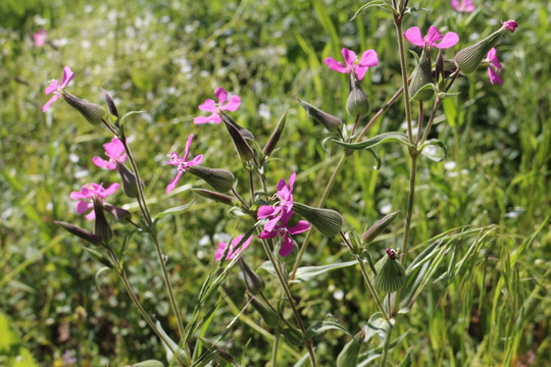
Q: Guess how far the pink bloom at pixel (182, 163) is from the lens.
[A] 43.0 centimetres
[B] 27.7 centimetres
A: B
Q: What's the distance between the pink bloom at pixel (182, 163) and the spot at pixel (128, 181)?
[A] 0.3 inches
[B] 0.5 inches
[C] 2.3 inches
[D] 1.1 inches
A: D
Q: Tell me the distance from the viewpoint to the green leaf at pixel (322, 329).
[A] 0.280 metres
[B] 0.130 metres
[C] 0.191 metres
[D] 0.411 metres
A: A
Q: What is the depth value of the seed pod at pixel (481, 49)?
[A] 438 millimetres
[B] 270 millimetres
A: B
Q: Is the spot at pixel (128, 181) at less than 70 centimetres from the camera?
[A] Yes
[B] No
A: A
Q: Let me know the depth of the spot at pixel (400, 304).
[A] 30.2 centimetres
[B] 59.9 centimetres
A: A
